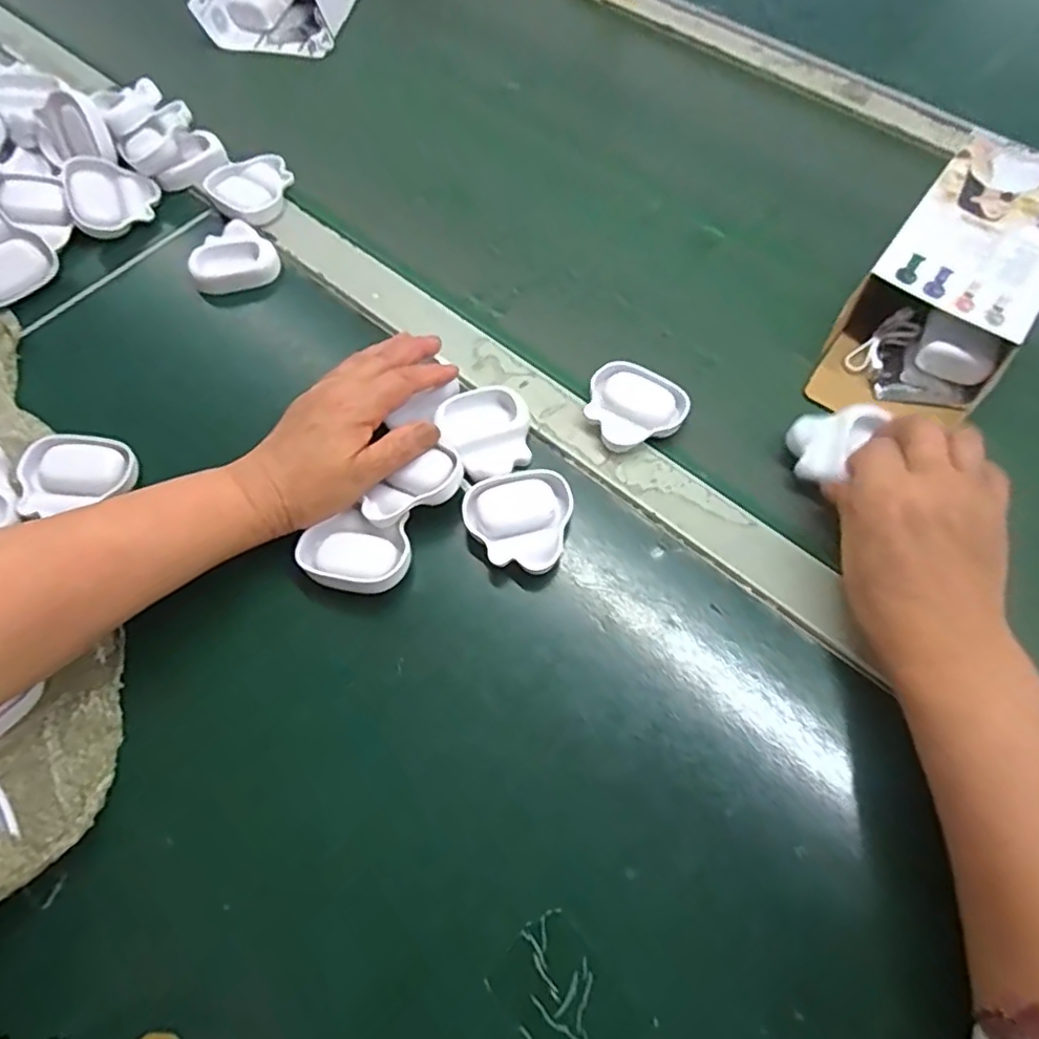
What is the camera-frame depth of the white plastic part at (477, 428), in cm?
41.3
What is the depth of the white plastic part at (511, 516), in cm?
38.7
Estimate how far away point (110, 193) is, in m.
0.504
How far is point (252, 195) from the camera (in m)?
0.509
